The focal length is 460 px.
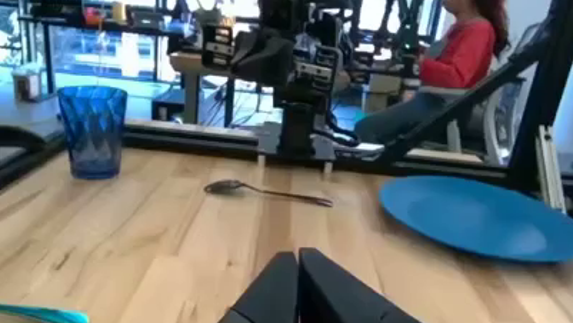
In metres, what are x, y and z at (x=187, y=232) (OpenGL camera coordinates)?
(-0.108, -0.077, -0.496)

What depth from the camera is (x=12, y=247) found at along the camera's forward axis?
423 millimetres

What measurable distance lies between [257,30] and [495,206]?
0.410 meters

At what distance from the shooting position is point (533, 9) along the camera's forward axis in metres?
3.704

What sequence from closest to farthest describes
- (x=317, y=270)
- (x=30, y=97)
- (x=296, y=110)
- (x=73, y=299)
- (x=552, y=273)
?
(x=317, y=270) < (x=73, y=299) < (x=552, y=273) < (x=296, y=110) < (x=30, y=97)

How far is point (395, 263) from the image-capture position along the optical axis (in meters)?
0.487

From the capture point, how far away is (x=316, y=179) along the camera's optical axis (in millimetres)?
709

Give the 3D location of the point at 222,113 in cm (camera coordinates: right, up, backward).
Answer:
(-41.1, 30.0, -293.0)

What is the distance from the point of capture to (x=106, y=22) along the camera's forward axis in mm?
3783

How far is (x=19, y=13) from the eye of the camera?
4094 millimetres

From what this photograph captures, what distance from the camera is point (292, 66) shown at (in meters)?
0.567

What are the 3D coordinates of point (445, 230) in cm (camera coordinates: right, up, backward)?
(19.2, -8.5, -57.7)

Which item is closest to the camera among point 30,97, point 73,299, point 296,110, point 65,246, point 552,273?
point 73,299

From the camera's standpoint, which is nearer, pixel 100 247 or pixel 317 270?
pixel 317 270

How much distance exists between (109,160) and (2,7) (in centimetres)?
452.6

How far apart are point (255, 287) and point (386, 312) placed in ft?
0.077

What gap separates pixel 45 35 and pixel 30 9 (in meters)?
0.276

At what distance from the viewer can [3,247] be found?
0.421 meters

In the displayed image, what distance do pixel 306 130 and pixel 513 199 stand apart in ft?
1.033

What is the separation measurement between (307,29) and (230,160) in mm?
243

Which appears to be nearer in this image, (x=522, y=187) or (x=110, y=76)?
(x=522, y=187)

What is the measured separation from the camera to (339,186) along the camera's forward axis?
69.3 cm

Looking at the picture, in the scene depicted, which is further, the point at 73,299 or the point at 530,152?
the point at 530,152
